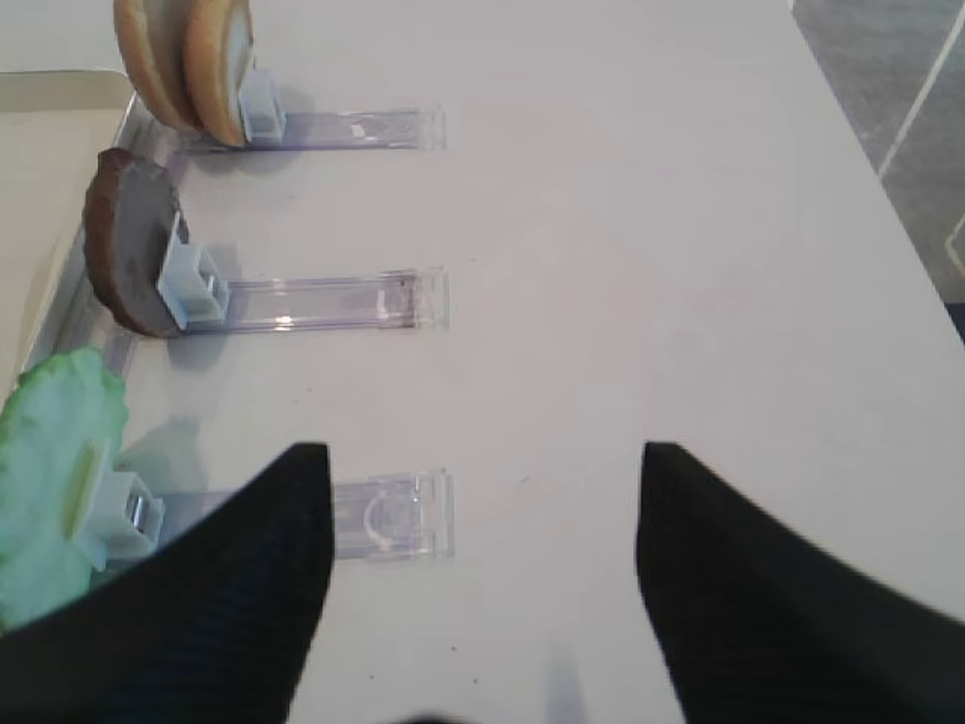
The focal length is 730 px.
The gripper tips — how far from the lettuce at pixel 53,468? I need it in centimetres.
Close to 21.5 centimetres.
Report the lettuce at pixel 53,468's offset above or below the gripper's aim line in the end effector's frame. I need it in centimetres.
Go 7.4 centimetres down.
